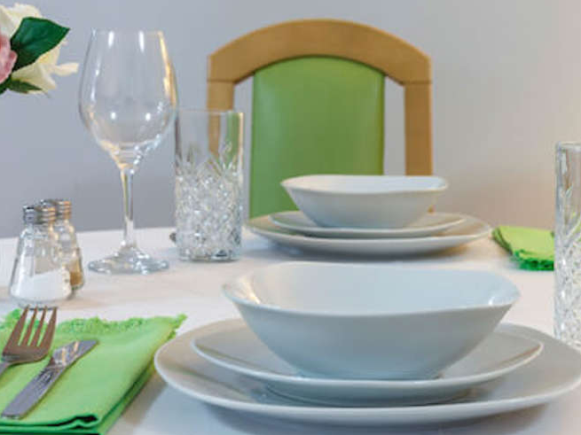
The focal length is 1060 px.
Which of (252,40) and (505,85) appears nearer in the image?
(252,40)

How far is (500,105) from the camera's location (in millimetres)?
2570

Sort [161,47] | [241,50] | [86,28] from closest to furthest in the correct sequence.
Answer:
[161,47]
[241,50]
[86,28]

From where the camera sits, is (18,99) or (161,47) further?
(18,99)

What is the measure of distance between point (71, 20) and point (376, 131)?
85cm

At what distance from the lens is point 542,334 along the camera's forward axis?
734 millimetres

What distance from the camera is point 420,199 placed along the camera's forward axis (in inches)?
49.4

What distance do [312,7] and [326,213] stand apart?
1.32 meters

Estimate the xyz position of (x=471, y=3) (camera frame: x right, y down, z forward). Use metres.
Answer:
(0.43, -0.51, 2.52)

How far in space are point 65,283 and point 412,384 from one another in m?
0.50

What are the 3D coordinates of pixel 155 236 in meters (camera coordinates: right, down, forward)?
(-0.18, 0.03, 1.44)

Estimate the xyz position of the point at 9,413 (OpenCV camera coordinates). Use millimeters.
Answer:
(-164, 114, 626)

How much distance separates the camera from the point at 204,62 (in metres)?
2.50

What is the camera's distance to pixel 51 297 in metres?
0.99

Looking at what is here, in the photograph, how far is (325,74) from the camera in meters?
2.03

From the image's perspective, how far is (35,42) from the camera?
1.02 meters

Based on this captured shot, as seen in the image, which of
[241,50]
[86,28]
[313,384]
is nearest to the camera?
[313,384]

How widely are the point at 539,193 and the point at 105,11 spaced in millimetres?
1149

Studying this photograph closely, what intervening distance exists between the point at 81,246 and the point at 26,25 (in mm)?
409

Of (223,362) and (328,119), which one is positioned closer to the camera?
(223,362)

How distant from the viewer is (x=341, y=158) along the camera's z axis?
2035 mm

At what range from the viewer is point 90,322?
0.87m

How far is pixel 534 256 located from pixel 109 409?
0.67 m
